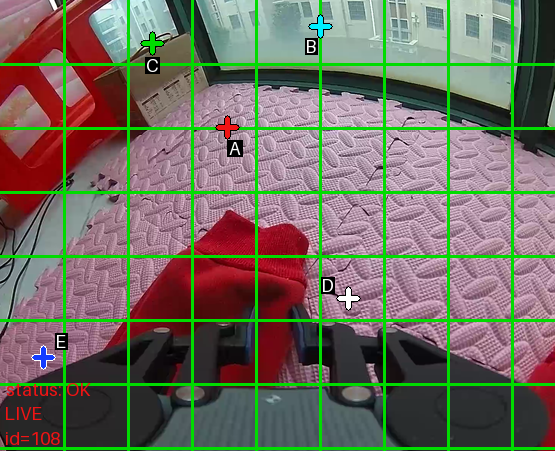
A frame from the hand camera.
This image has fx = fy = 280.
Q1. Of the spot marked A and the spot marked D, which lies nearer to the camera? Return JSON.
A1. {"value": "spot marked D"}

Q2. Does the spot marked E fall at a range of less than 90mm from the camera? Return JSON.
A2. {"value": false}

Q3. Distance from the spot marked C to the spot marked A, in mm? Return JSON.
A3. {"value_mm": 402}

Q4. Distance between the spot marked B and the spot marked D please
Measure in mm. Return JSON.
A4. {"value_mm": 416}

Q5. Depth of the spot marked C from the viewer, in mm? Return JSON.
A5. {"value_mm": 517}

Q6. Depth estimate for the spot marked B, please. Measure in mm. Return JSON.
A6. {"value_mm": 368}

